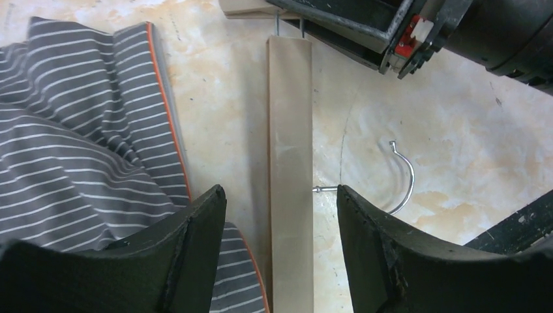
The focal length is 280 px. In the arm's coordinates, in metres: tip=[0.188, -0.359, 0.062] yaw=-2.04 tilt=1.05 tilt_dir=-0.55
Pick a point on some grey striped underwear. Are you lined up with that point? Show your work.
Grey striped underwear: at (92, 176)
Where the gripper would land if it went straight down: (275, 194)
Error right in the image ≈ -0.099 m
Error up in the image ≈ 0.008 m
Image right, in the arm's axes = (cos(yaw), sin(yaw)) = (cos(-2.04), sin(-2.04)) = (-0.452, -0.892)
Image up, in the arm's axes = (-sin(yaw), cos(yaw)) = (0.892, -0.452)
Move = error right * image right + error up * image up = -0.099 * (-0.452, -0.892) + 0.008 * (0.892, -0.452) = (0.052, 0.085) m
Goal = tip + move = (0.188, -0.359) + (0.052, 0.085) = (0.240, -0.274) m
Length of the move = sqrt(0.052^2 + 0.085^2) = 0.100 m
Lined up (within 0.02 m)? 0.100 >= 0.02, so no
